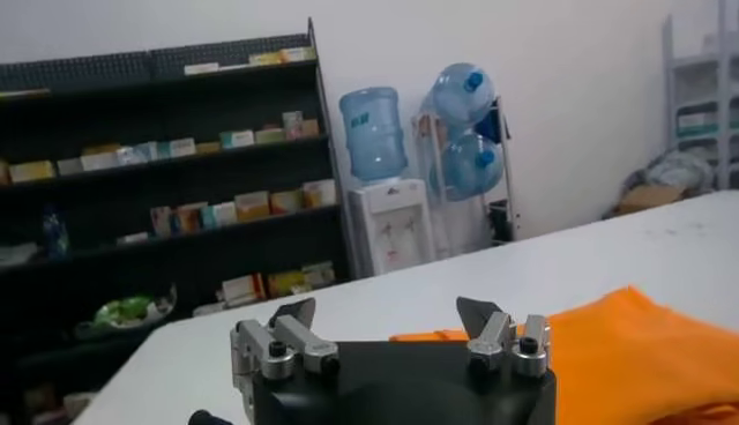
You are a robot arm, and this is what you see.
From the camera, how far is the shirt at pixel (x=629, y=341)?
A. 2.2 feet B. 1.0 feet C. 0.5 feet D. 0.2 feet
Answer:
B
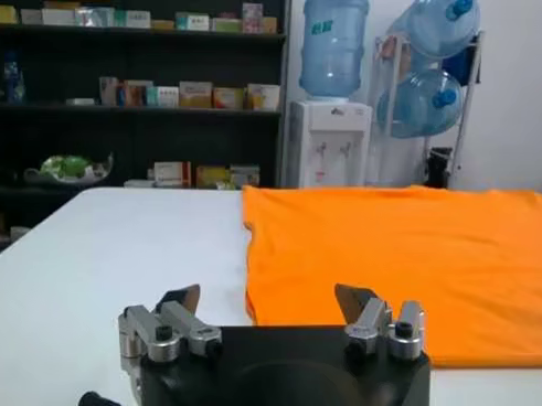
From the camera, how far is the shirt at pixel (x=417, y=259)?
A. 2.1 feet B. 1.4 feet C. 3.2 feet D. 0.9 feet
Answer:
B
